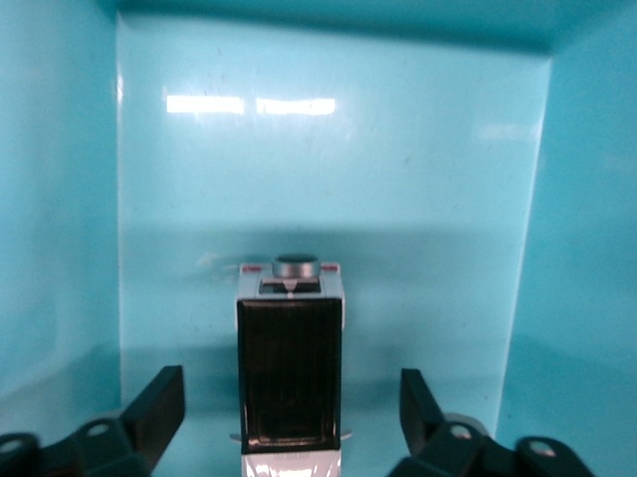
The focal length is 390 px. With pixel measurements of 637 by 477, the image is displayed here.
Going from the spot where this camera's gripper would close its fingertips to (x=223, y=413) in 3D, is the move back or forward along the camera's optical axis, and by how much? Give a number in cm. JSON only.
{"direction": "forward", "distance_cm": 5.2}

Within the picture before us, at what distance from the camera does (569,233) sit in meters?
0.185

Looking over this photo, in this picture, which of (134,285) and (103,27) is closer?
(103,27)

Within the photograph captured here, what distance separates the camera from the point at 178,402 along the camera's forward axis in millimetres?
147

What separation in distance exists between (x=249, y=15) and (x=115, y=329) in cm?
17.0

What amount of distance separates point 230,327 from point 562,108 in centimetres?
20.7

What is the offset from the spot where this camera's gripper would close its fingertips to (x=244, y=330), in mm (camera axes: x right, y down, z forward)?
(-20, -23, -8)

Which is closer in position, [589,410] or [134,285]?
[589,410]

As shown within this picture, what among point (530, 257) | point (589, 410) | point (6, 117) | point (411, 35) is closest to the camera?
point (6, 117)

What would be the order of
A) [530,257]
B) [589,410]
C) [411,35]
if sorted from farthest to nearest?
[530,257], [411,35], [589,410]

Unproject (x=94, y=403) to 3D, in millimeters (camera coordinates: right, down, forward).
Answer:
(-108, 79, 182)

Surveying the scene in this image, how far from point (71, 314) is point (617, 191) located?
23.5 centimetres

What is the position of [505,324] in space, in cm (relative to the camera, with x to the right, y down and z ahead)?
(10.8, 5.0, 22.6)

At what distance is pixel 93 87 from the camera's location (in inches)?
6.50

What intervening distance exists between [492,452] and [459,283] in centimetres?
12.5

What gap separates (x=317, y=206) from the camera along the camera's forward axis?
20.3 cm

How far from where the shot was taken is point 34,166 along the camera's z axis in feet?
0.442

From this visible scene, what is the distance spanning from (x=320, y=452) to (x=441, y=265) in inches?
4.50

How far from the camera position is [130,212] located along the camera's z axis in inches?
7.64

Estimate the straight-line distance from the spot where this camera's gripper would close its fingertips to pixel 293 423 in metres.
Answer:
0.019

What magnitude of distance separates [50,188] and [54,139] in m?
0.018

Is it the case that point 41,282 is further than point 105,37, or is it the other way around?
point 105,37

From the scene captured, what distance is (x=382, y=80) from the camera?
0.197m

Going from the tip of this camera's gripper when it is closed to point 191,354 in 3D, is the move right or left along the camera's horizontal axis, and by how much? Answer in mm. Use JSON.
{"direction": "left", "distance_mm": 60}

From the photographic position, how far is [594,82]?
0.174 m

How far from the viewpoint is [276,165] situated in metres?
0.198

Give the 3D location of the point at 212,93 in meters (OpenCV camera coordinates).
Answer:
(-0.054, -0.072, 0.189)
